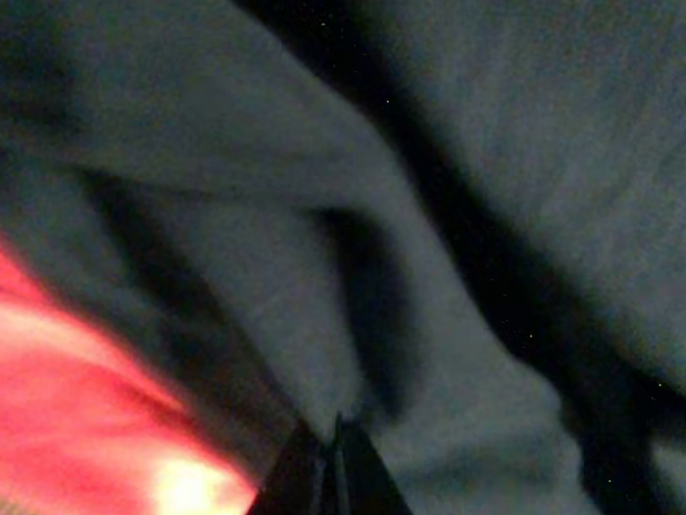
| 3D distance between the surface at (x=191, y=268) and the surface at (x=222, y=200) | 18 millimetres |
| camera depth of the surface at (x=120, y=392) | 131 millimetres |
| the surface at (x=293, y=288) → the surface at (x=342, y=158) length | 32 millimetres |
| measured depth of the surface at (x=222, y=200) | 117 millimetres |
| direct distance the surface at (x=120, y=392)–the surface at (x=357, y=126) | 91 millimetres |
| camera depth of the surface at (x=357, y=126) | 113 millimetres |
| the surface at (x=191, y=268) depth | 119 millimetres |
